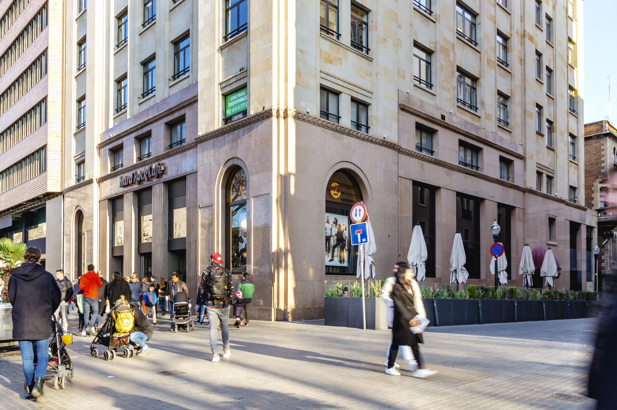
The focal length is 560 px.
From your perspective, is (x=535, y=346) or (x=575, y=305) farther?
(x=575, y=305)

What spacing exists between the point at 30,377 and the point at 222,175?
654 inches

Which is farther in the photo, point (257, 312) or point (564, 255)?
point (564, 255)

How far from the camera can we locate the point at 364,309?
16.0m

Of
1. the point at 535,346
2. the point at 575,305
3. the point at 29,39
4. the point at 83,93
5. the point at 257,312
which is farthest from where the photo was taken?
the point at 29,39

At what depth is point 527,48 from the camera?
37.8 m

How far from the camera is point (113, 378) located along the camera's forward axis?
8656 millimetres

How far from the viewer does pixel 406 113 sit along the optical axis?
26688 mm

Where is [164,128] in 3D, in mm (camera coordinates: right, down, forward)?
(-7379, -3945, 28500)

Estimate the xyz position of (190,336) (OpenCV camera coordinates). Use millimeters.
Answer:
(-3154, 3531, 14891)

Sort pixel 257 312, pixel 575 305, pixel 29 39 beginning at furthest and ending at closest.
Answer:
pixel 29 39, pixel 575 305, pixel 257 312

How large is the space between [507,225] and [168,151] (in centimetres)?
2131

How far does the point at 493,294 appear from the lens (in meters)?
22.4

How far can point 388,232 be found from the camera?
2466 centimetres

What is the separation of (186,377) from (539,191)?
34253 mm

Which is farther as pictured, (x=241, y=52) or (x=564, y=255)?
(x=564, y=255)

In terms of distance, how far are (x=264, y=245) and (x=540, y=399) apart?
567 inches

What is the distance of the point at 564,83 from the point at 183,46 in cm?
3009

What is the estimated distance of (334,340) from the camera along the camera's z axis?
44.7 ft

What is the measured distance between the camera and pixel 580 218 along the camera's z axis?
43406 mm

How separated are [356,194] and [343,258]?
2877 mm

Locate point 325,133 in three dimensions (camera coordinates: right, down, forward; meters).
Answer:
(0.69, -2.86, 22.09)

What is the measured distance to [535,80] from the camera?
3859 centimetres
